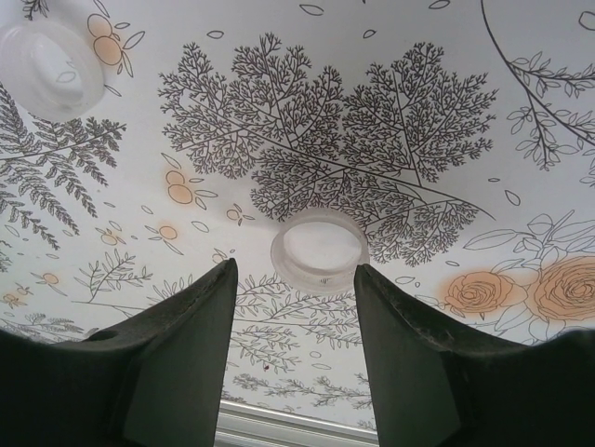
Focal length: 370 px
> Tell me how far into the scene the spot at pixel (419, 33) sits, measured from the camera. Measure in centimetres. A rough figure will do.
11 cm
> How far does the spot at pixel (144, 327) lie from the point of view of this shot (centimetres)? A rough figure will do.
8 cm
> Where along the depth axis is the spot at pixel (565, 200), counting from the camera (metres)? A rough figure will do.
0.14 m
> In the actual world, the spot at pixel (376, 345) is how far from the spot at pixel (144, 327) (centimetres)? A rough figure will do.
6 cm
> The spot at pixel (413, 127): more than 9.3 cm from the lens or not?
Yes
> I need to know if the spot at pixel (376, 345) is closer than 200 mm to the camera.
Yes
